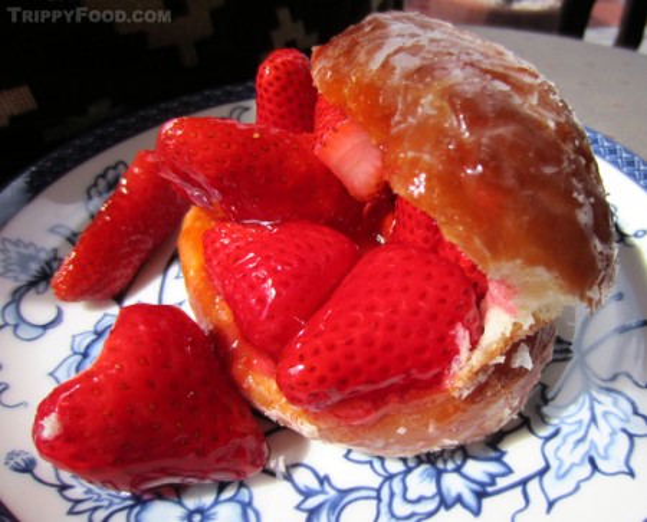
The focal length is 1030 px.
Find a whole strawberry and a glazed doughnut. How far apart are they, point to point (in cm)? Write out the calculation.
Whole strawberry: pixel (151, 409), depth ~ 24.1 cm
Glazed doughnut: pixel (480, 207), depth ~ 22.6 cm
Gap across the image ~ 8.8 cm
Depth gap = 24.1 - 22.6 = 1.5 cm
Straight-line distance = sqrt(gap across the image**2 + depth gap**2) = sqrt(8.8**2 + 1.5**2) = 8.9 cm
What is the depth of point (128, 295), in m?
0.32
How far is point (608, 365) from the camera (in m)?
0.28
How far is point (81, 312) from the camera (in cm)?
30.7
